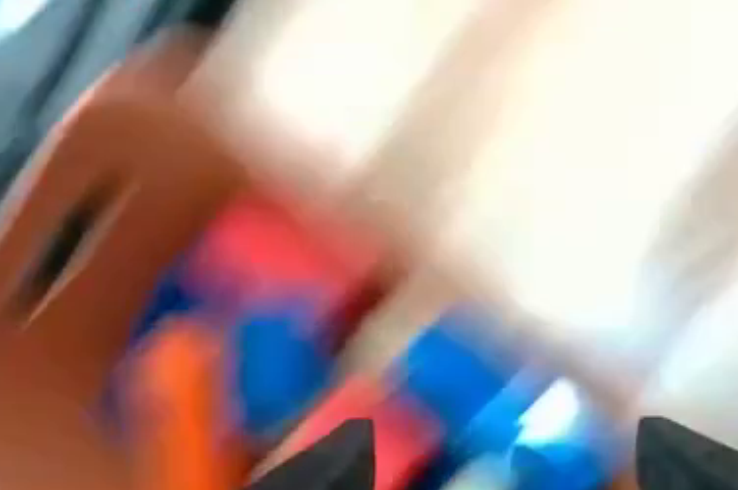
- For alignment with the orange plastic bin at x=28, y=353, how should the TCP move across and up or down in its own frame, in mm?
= left by 150, down by 22
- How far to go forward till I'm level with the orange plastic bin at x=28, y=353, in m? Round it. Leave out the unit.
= 0.10
